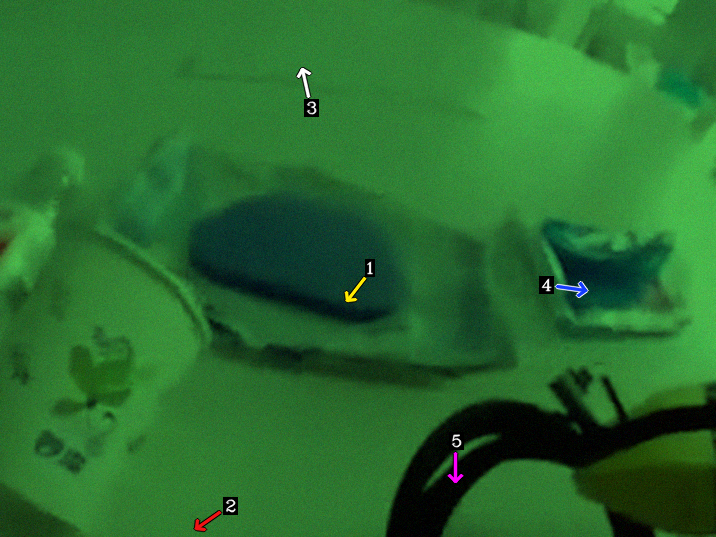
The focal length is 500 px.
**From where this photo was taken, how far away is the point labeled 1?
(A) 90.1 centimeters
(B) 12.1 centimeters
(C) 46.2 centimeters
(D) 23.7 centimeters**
D

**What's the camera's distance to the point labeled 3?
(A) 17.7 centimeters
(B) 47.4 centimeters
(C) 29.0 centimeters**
B

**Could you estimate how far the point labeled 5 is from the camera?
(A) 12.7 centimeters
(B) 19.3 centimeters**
A

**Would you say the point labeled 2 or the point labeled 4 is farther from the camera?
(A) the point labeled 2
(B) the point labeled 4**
B

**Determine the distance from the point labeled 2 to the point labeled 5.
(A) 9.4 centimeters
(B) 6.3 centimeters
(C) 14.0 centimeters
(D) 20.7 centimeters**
A

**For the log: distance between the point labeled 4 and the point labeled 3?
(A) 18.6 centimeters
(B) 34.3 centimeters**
B

